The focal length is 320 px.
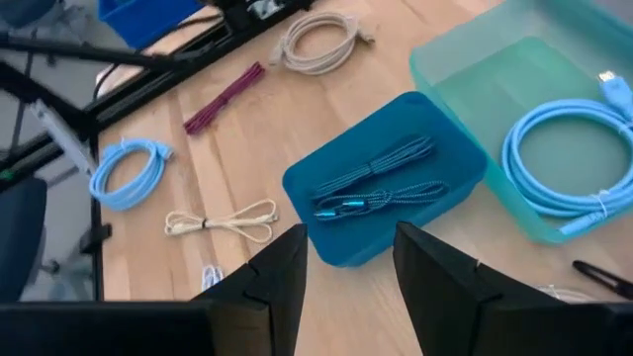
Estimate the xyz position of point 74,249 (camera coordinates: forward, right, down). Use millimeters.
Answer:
(1597, -1225, 348)

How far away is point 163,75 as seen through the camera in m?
0.605

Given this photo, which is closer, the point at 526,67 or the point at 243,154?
the point at 526,67

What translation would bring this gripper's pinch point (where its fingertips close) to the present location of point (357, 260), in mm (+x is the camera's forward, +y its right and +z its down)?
(225, 31, 65)

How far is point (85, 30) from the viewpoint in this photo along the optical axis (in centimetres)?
265.0

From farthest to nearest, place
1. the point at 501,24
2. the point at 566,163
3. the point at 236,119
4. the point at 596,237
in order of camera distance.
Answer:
the point at 236,119 → the point at 501,24 → the point at 566,163 → the point at 596,237

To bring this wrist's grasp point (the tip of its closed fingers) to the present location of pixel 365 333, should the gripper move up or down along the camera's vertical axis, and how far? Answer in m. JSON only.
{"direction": "down", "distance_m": 0.139}

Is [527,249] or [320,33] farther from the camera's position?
[320,33]

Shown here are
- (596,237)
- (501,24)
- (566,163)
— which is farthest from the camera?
(501,24)

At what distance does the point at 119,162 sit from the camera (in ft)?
1.849

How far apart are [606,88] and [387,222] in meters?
0.266

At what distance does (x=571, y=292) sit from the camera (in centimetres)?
28.4

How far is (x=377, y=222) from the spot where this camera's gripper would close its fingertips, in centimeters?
26.9

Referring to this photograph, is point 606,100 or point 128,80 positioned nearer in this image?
point 606,100

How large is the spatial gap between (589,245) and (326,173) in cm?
27.2

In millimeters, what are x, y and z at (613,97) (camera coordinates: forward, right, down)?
(325, 304, -86)

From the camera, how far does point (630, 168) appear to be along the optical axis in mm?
305

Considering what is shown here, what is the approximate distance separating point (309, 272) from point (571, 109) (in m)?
0.341

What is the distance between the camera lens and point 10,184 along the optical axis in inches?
25.38

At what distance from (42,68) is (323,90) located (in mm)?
3255

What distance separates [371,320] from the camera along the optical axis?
0.331 meters

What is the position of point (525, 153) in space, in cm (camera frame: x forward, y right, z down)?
(35.0, 23.0, -3.0)

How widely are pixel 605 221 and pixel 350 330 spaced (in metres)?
0.262

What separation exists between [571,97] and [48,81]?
3306 mm

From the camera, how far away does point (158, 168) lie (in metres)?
0.514

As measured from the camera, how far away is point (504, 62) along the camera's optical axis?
0.408 m

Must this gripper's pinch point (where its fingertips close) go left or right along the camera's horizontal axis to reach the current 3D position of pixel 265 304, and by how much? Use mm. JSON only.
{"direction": "left", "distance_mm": 20}
